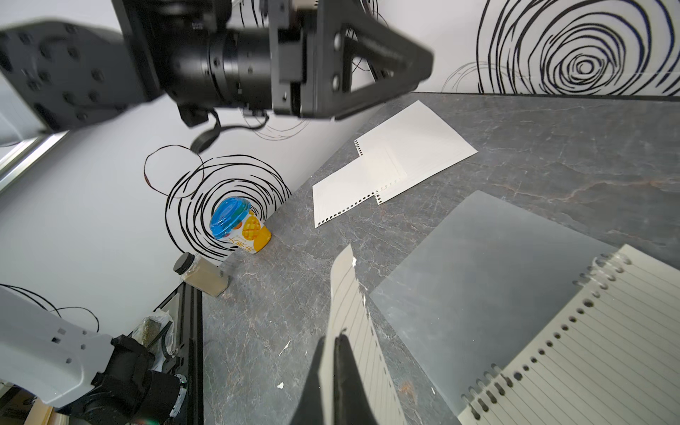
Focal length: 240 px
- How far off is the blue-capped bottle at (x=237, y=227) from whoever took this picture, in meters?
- Roughly 0.489m from the viewpoint.
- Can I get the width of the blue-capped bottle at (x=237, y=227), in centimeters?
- About 8.9cm, judging by the image.
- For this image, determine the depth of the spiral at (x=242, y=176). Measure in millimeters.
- Roughly 623mm from the viewpoint.
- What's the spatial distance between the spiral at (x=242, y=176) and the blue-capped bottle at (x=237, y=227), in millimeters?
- That's roughly 183mm.
